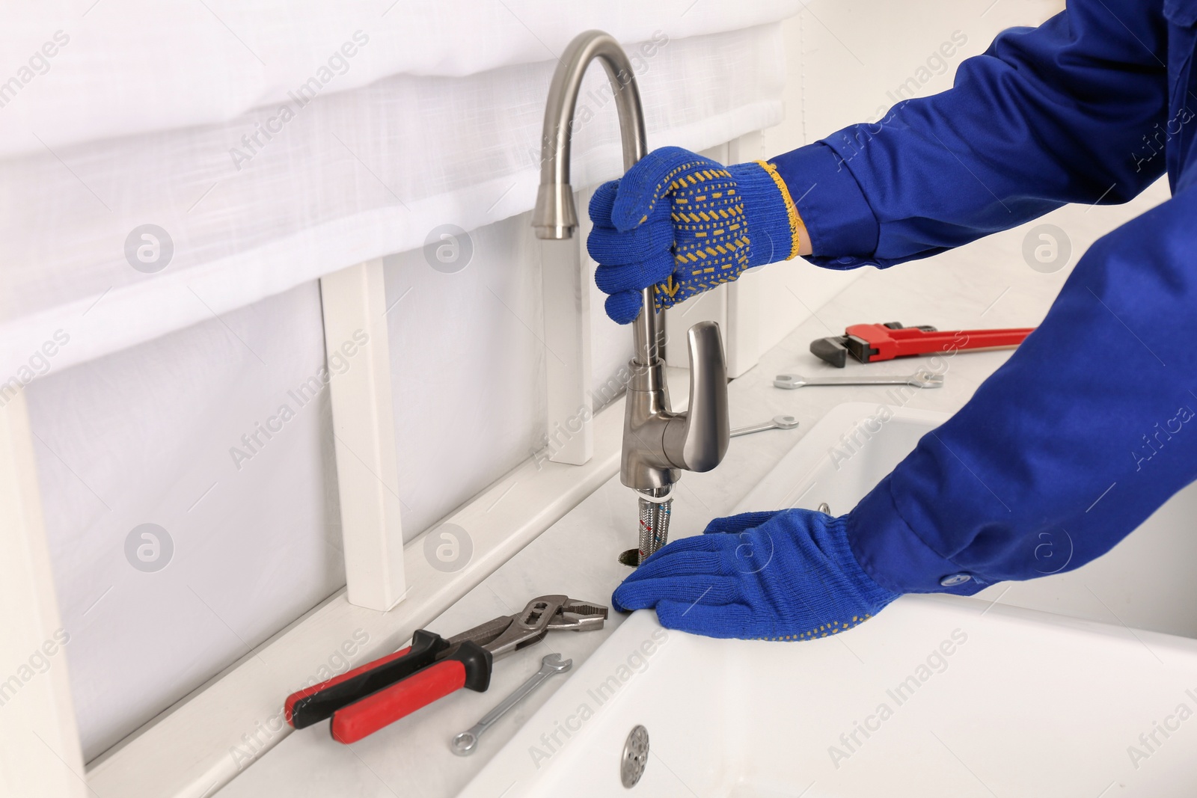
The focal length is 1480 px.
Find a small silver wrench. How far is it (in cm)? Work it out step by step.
Position in the image: (863, 379)
Endpoints: (773, 381), (943, 379)
Span in pixels = √((943 − 773)² + (381 − 379)²) = 170 px
Actual span ≈ 16.6 cm
Depth = focal length × actual span / span in pixels = 1480 × 16.6 / 170 = 144.5 cm
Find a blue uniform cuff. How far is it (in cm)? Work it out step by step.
Position in the image: (901, 550)
Endpoints: (851, 512), (971, 594)
Span in pixels = √((971 − 851)² + (594 − 512)²) = 145 px
Actual span ≈ 9.3 cm
Depth = focal length × actual span / span in pixels = 1480 × 9.3 / 145 = 94.9 cm
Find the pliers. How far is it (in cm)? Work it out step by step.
Position in the image: (432, 668)
Endpoints: (293, 725), (600, 606)
Span in pixels = √((600 − 293)² + (725 − 606)²) = 329 px
Actual span ≈ 20.2 cm
Depth = focal length × actual span / span in pixels = 1480 × 20.2 / 329 = 90.9 cm
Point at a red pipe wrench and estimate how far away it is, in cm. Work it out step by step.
Position in the image: (909, 341)
Endpoints: (811, 346), (1033, 329)
Span in pixels = √((1033 − 811)² + (346 − 329)²) = 223 px
Actual span ≈ 23.1 cm
Depth = focal length × actual span / span in pixels = 1480 × 23.1 / 223 = 153.3 cm
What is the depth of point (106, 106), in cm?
71.5
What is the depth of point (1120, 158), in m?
1.114
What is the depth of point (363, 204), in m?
0.890
